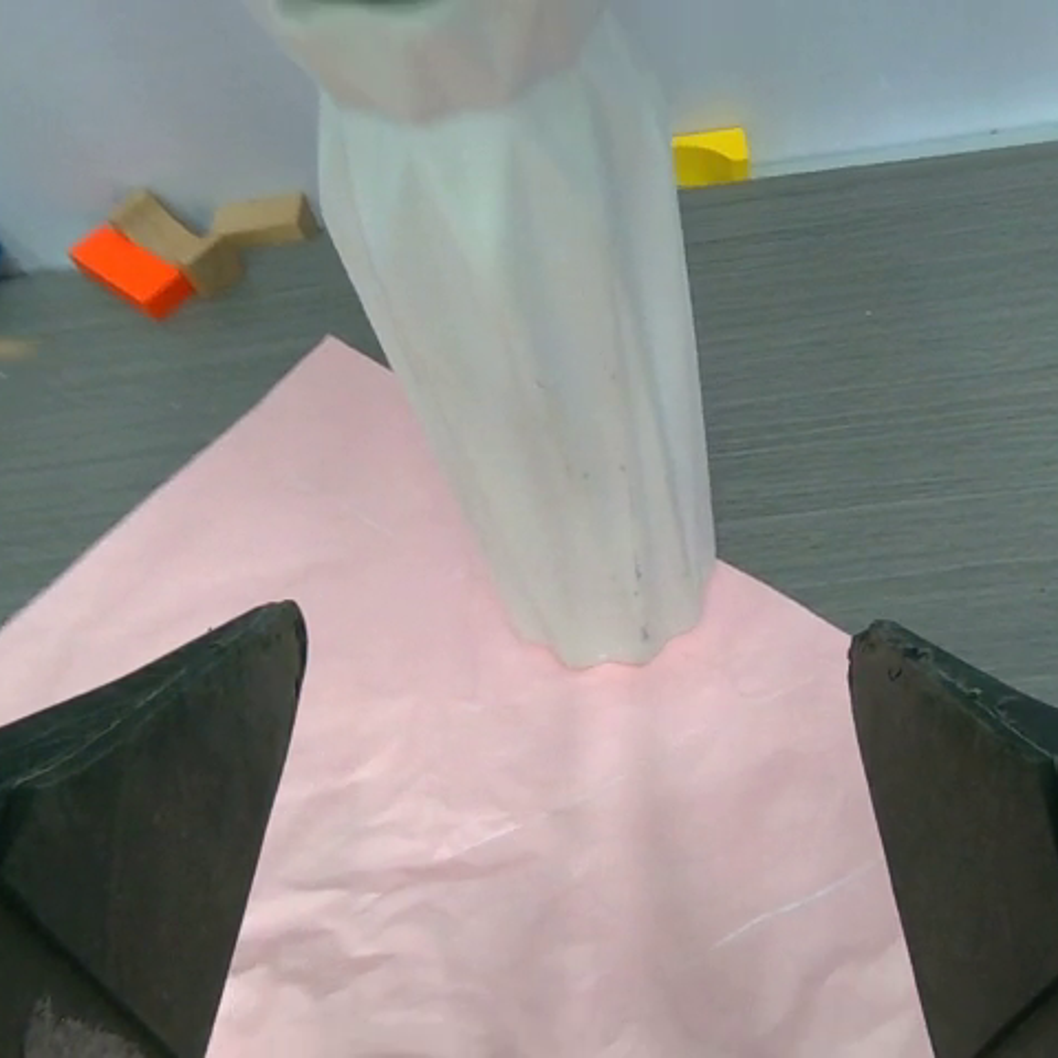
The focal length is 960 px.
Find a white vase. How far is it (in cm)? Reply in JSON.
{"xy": [497, 170], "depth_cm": 17.4}
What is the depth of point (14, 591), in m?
0.403
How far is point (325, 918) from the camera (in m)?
0.306
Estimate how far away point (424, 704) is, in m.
0.346
